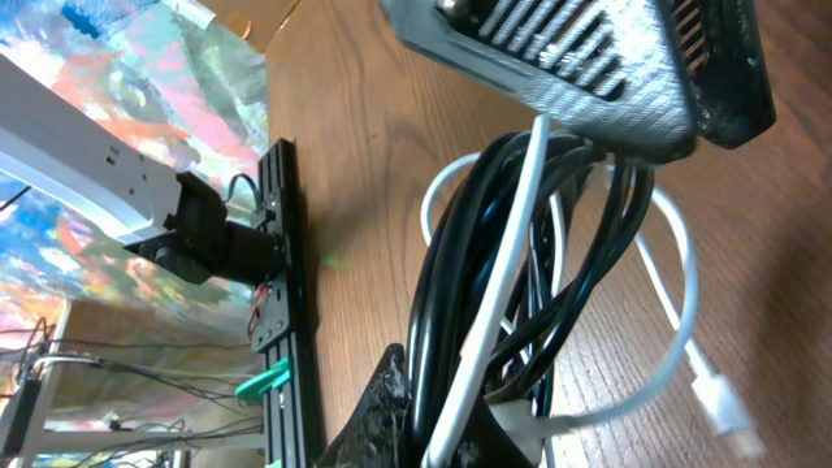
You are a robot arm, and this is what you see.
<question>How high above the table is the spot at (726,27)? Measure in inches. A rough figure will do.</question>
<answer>5</answer>
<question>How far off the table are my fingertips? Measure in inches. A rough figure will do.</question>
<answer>7</answer>
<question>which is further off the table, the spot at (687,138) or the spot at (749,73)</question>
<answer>spot at (687,138)</answer>
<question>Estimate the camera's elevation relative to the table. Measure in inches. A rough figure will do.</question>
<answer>10</answer>
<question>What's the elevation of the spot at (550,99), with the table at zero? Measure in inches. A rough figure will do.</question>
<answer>7</answer>
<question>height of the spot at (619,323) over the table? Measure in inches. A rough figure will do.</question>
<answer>0</answer>
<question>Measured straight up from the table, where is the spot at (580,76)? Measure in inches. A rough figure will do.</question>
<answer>7</answer>
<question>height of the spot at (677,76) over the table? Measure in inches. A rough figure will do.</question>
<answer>7</answer>
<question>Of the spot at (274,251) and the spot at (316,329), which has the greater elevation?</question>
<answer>spot at (274,251)</answer>
